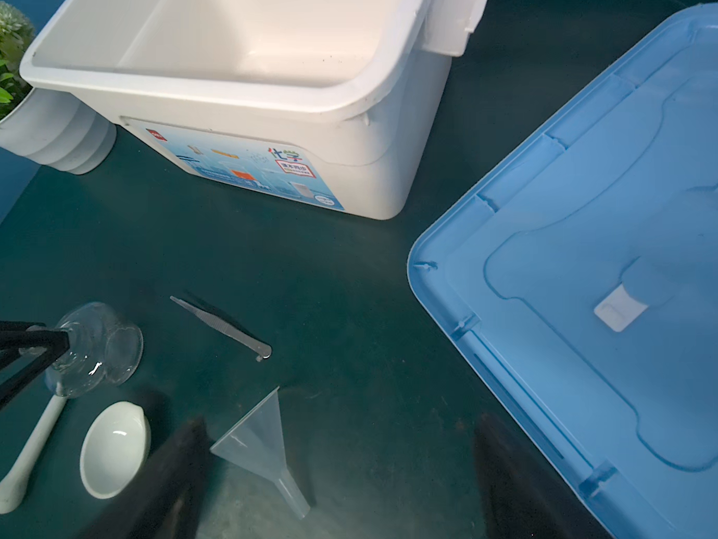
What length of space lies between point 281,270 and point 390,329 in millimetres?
115

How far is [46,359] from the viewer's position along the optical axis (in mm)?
251

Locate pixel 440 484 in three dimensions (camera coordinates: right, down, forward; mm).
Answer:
(52, 131, 252)

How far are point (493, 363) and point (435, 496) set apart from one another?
90 mm

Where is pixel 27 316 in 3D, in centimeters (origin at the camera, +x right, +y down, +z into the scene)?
(-40.2, 5.2, 40.1)

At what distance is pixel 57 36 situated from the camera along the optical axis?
0.260m

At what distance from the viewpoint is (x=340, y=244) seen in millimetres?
323

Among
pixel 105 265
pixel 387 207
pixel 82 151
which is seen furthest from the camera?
pixel 82 151

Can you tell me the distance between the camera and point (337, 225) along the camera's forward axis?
0.330 metres

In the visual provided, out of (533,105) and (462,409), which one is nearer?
(462,409)

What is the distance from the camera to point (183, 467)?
0.275 ft

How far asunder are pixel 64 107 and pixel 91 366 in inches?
11.27

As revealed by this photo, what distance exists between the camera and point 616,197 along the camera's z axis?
10.66 inches

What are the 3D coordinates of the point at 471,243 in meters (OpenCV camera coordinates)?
(0.089, -0.021, 0.288)

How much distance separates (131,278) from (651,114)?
50.7cm

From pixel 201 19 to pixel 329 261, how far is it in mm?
301

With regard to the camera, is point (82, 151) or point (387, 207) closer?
point (387, 207)

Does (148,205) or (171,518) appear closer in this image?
(171,518)

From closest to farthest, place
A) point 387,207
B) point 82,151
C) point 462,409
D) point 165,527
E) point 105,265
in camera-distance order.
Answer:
point 165,527, point 462,409, point 387,207, point 105,265, point 82,151

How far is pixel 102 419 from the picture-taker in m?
0.308

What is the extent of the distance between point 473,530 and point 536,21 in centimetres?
41.1

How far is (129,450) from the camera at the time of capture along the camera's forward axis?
301 millimetres

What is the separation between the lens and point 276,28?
389mm
